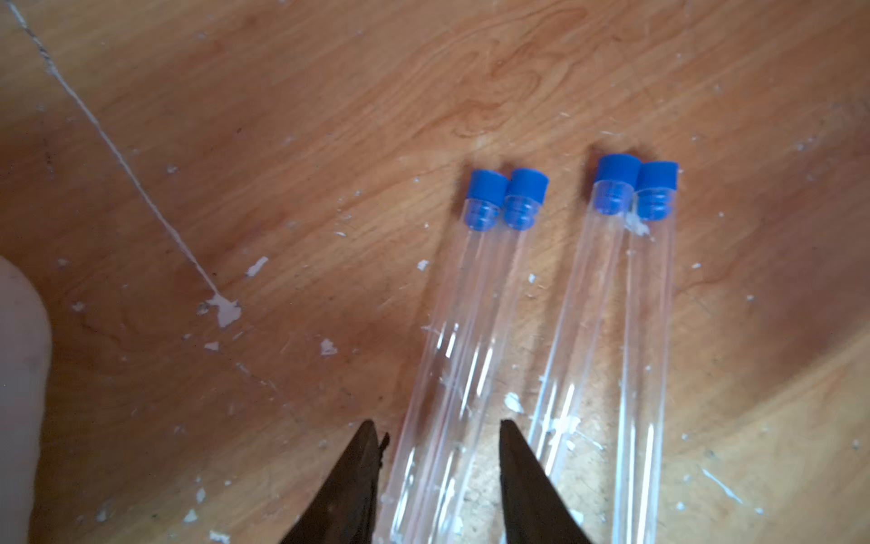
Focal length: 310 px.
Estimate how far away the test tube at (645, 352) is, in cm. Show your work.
Real size ≈ 1.9 cm
Endpoints: (624, 351), (667, 354)
Size in pixels = √((667 − 624)² + (354 − 351)²) = 43 px
Depth = focal length × real size / size in pixels = 310 × 1.9 / 43 = 13.7 cm
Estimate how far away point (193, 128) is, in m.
0.13
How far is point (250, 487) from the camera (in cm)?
12.0
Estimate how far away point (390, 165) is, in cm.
13.1
